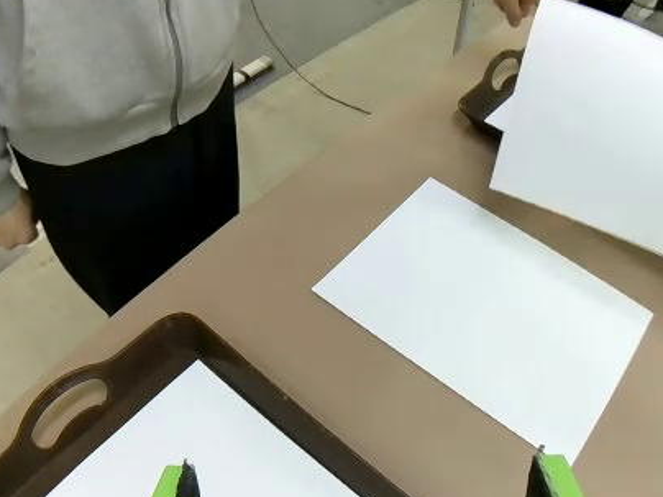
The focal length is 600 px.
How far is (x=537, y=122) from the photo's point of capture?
54.2 cm

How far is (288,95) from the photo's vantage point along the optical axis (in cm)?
219.9

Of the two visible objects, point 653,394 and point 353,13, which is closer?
point 653,394

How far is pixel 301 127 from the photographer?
2.076m

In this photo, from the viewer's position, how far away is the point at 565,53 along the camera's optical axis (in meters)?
0.519

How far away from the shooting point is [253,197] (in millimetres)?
1866

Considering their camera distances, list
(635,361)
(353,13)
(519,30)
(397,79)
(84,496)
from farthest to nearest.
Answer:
(353,13)
(397,79)
(519,30)
(635,361)
(84,496)

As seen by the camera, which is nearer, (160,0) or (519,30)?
(160,0)

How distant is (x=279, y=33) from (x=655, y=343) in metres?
2.186

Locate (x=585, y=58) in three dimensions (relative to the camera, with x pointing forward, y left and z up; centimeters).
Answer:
(51.3, -24.0, 18.5)

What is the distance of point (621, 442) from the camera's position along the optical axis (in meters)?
0.481

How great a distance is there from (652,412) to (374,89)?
1.887 meters

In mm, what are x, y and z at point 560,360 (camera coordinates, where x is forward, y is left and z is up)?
(536, -221, -106)

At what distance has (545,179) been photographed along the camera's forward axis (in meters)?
0.556

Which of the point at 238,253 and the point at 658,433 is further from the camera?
the point at 238,253

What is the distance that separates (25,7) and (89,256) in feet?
1.291

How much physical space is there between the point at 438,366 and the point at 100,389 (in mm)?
311

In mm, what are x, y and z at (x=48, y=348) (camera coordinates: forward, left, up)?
(1513, 792, -269)

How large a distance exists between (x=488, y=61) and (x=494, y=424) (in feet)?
1.858

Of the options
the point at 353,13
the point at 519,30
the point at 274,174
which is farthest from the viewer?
the point at 353,13

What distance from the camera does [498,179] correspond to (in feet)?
1.889

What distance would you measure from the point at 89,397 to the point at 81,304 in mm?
1218

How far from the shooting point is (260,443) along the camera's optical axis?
0.476m
